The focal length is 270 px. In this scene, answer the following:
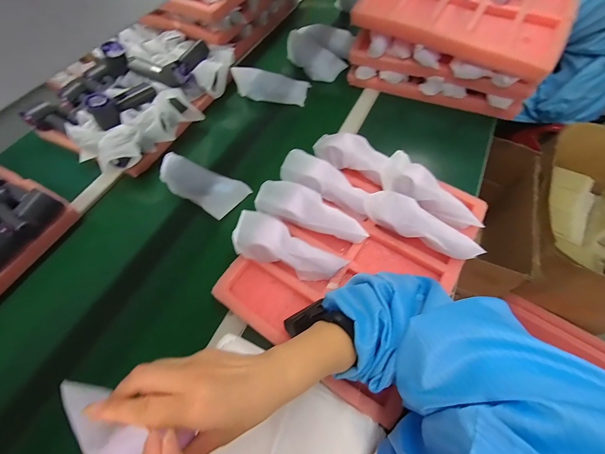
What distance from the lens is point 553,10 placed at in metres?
0.603

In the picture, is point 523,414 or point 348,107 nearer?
point 523,414

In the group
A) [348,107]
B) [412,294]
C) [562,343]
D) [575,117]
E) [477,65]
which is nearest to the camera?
[412,294]

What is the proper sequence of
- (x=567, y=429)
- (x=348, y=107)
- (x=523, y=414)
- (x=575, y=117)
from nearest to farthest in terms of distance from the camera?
(x=567, y=429), (x=523, y=414), (x=348, y=107), (x=575, y=117)

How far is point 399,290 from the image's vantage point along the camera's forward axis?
13.83 inches

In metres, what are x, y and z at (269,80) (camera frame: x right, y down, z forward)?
(-0.089, -0.401, 0.747)

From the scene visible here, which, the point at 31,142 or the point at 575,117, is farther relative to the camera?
the point at 575,117

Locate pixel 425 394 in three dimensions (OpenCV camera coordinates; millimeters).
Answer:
(113, 154, 251)

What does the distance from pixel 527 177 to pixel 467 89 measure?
0.577 metres

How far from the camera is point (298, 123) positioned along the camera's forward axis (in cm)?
74.8

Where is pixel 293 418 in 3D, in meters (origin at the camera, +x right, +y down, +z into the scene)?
(-0.012, 0.250, 0.355)

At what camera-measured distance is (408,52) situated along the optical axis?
653mm

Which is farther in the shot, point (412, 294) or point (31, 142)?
point (31, 142)

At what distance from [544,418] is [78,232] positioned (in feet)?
2.653

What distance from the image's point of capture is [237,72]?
733 millimetres

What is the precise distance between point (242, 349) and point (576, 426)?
13.75 inches

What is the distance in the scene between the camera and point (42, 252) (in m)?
0.561

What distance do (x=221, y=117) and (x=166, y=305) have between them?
1.776 feet

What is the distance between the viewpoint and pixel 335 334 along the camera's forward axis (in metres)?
0.325

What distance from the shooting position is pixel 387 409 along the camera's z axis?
376 mm

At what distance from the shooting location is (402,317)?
33.2 centimetres

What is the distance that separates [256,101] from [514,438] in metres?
0.805

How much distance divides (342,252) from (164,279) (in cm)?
38.0
